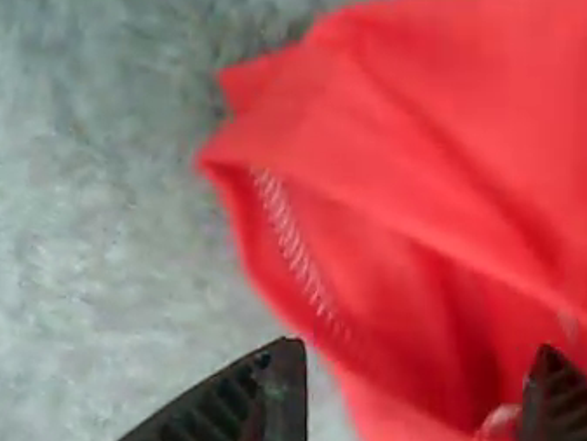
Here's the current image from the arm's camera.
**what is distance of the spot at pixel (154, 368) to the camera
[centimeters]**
20.3 centimeters from the camera.

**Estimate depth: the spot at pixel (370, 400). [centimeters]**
Around 18.6 centimeters.

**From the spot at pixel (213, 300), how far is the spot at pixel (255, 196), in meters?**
Roughly 0.036 meters in a straight line.

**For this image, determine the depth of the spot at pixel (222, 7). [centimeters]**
The camera is 16.0 centimeters from the spot at pixel (222, 7).

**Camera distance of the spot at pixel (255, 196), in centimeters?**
Close to 16.9 centimeters.

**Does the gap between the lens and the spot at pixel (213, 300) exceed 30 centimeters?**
No.

